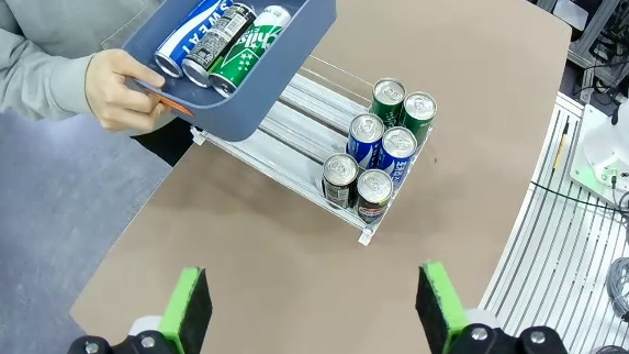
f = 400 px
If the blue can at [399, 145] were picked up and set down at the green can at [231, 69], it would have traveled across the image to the left.
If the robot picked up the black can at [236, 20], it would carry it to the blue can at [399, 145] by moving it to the right in the frame.
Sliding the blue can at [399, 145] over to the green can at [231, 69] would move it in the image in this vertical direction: up.
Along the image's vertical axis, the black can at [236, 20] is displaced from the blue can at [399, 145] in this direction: up.
